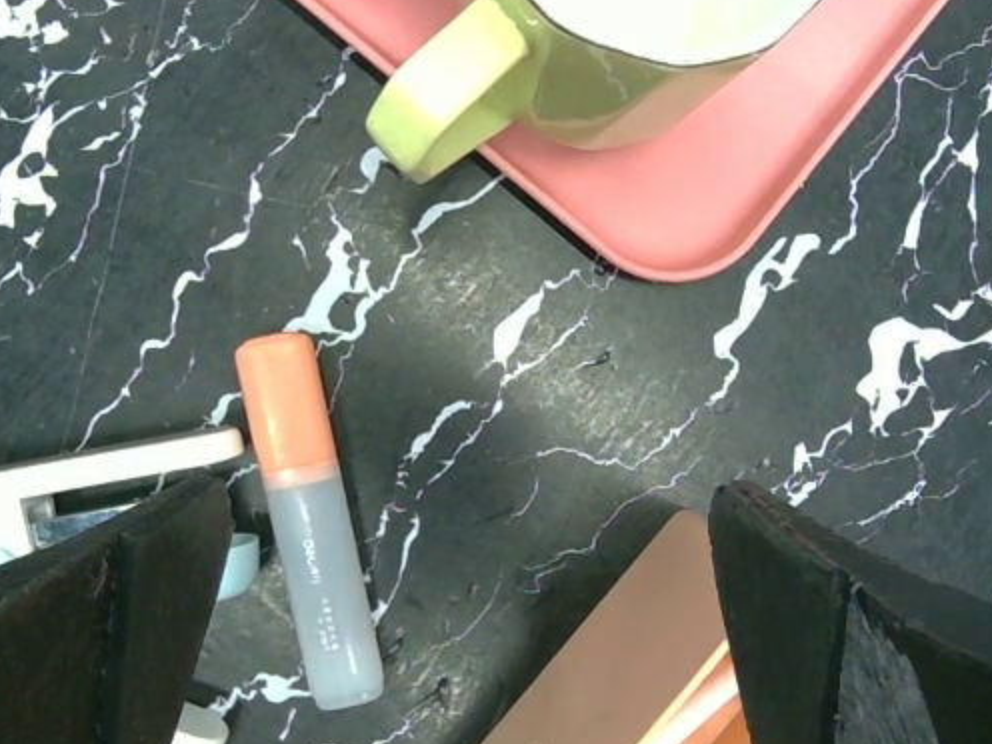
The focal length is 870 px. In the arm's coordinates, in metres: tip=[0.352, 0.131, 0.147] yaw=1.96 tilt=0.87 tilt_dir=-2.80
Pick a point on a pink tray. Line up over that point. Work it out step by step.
Pink tray: at (669, 201)
Where the gripper would land: (453, 448)
Offset right in the image ≈ 0.069 m
Offset up in the image ≈ 0.080 m
Image right, in the arm's axes = (cos(yaw), sin(yaw)) = (cos(1.96), sin(1.96)) = (-0.379, 0.925)
Image up, in the arm's axes = (-sin(yaw), cos(yaw)) = (-0.925, -0.379)
Move = offset right · image right + offset up · image up = 0.069 · (-0.379, 0.925) + 0.080 · (-0.925, -0.379) = (-0.100, 0.034) m
Target = tip + move = (0.352, 0.131) + (-0.100, 0.034) = (0.252, 0.165) m
Distance to move = √((-0.100)² + 0.034²) = 0.106 m
Lined up to begin with (within 0.02 m)? 0.106 ≥ 0.02, so no
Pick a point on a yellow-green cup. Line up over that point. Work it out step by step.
Yellow-green cup: at (629, 1)
Where the gripper would land: (453, 448)
Offset right in the image ≈ 0.033 m
Offset up in the image ≈ 0.093 m
Image right, in the arm's axes = (cos(yaw), sin(yaw)) = (cos(1.96), sin(1.96)) = (-0.379, 0.925)
Image up, in the arm's axes = (-sin(yaw), cos(yaw)) = (-0.925, -0.379)
Move = offset right · image right + offset up · image up = 0.033 · (-0.379, 0.925) + 0.093 · (-0.925, -0.379) = (-0.099, -0.005) m
Target = tip + move = (0.352, 0.131) + (-0.099, -0.005) = (0.253, 0.126) m
Distance to move = √((-0.099)² + (-0.005)²) = 0.099 m
Lined up to begin with (within 0.02 m)? 0.099 ≥ 0.02, so no
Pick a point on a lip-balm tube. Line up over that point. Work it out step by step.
Lip-balm tube: at (275, 357)
Where the gripper would land: (453, 448)
Offset right in the image ≈ -0.053 m
Offset up in the image ≈ 0.029 m
Image right, in the arm's axes = (cos(yaw), sin(yaw)) = (cos(1.96), sin(1.96)) = (-0.379, 0.925)
Image up, in the arm's axes = (-sin(yaw), cos(yaw)) = (-0.925, -0.379)
Move = offset right · image right + offset up · image up = -0.053 · (-0.379, 0.925) + 0.029 · (-0.925, -0.379) = (-0.007, -0.060) m
Target = tip + move = (0.352, 0.131) + (-0.007, -0.060) = (0.345, 0.071) m
Distance to move = √((-0.007)² + (-0.060)²) = 0.060 m
Lined up to begin with (within 0.02 m)? 0.060 ≥ 0.02, so no
